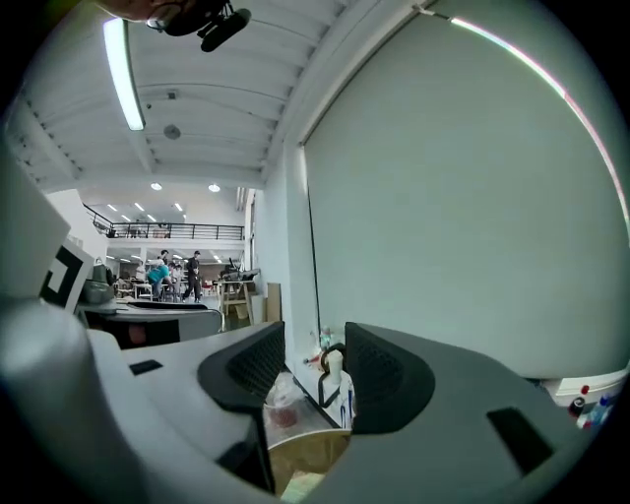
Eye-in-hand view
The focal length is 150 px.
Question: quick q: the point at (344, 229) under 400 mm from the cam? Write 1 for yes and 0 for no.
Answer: 0

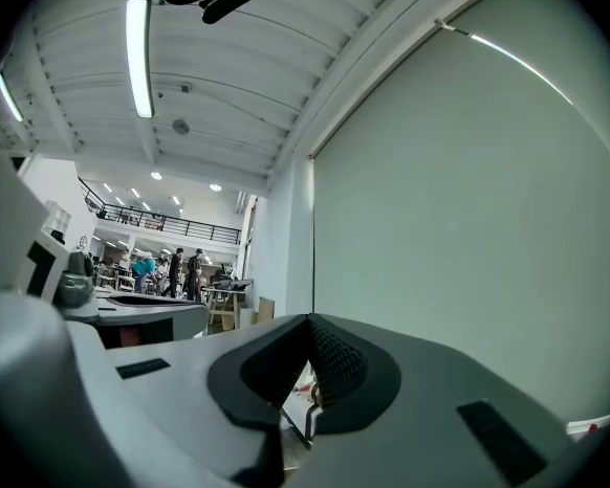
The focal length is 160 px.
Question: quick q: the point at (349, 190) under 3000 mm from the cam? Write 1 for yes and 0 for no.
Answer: 1

